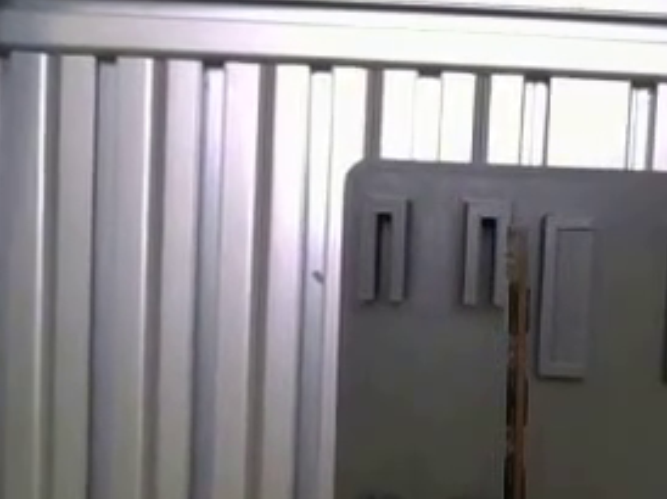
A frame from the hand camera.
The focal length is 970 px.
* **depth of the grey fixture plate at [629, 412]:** 342 mm
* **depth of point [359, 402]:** 352 mm
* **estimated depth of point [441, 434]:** 349 mm
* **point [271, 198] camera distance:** 363 mm
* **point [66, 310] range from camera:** 370 mm
